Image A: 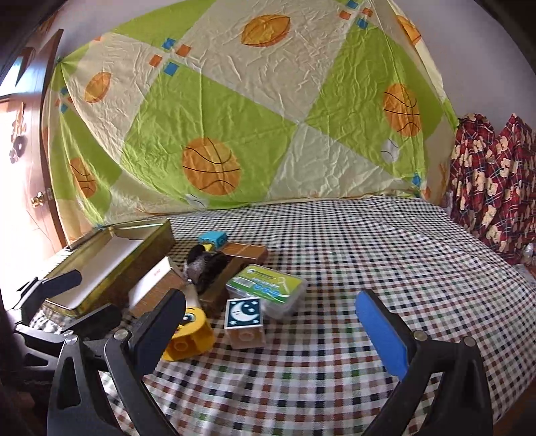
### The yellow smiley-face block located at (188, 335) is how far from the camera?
Looks like 145 mm.

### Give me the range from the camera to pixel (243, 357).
The camera is 154 mm from pixel (243, 357).

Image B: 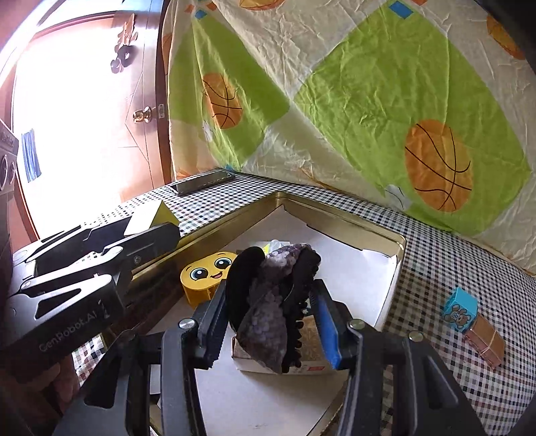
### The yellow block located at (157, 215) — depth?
Approximately 121 mm.

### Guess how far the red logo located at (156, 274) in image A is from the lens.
Its depth is about 208 mm.

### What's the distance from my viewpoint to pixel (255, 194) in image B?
Looks like 426 mm.

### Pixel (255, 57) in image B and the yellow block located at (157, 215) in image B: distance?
Straight line: 458 mm.

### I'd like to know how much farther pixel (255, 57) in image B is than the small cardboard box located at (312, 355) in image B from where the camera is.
246 mm more distance.

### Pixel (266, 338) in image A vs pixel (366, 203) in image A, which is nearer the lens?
I'd say pixel (266, 338) in image A.

